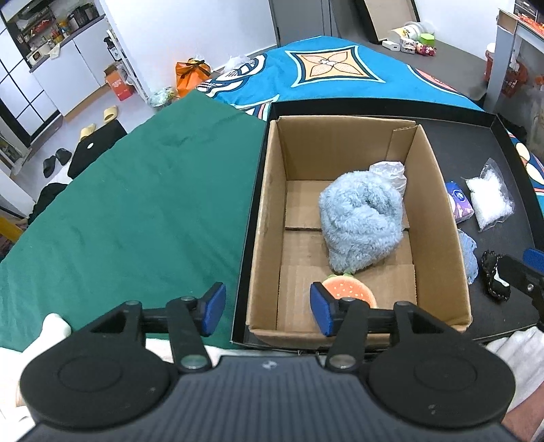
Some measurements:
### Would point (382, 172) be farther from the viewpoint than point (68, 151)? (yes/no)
No

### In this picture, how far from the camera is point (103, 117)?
151.2 centimeters

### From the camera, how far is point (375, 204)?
21.1 centimeters

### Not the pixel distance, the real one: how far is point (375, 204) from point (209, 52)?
149.6 centimeters

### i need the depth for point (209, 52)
121.2 centimeters

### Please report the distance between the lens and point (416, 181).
22.4 centimeters

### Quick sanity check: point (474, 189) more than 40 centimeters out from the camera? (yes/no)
No

